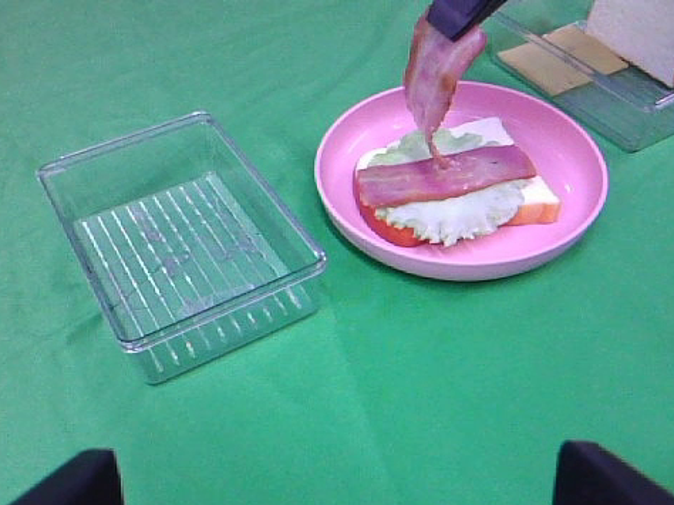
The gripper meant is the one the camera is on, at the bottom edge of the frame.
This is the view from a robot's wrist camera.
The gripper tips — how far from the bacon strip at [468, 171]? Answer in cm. 41.6
